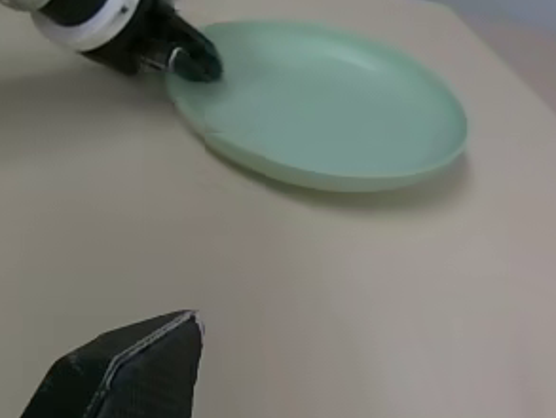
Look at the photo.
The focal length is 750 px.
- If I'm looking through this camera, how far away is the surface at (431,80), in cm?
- 58 cm
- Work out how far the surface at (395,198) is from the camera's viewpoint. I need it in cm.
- 45 cm
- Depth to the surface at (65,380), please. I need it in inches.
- 3 in
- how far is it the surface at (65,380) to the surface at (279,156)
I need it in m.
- 0.38 m
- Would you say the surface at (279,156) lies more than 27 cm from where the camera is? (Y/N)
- Y
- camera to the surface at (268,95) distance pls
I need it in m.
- 0.51 m
